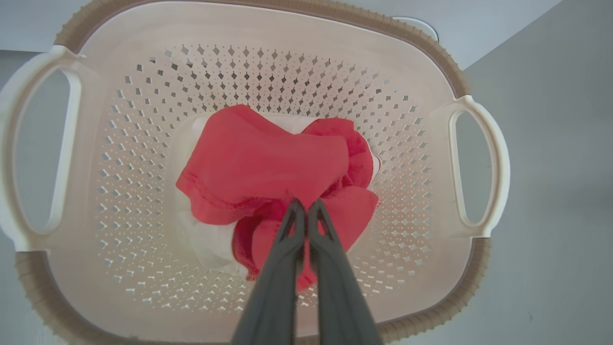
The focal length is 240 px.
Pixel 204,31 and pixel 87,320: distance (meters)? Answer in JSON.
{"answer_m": 0.222}
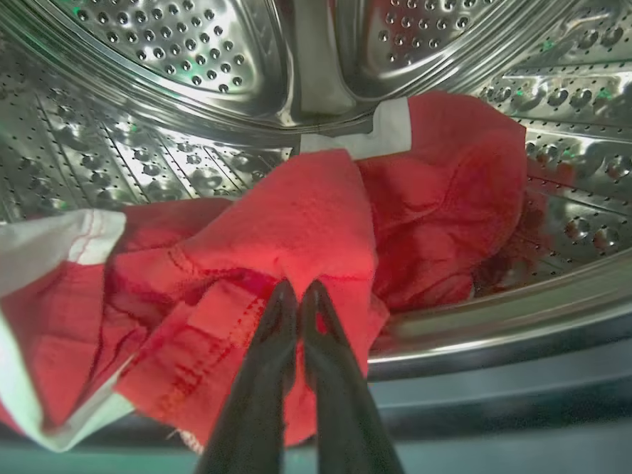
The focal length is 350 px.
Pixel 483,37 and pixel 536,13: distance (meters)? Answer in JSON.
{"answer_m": 0.042}
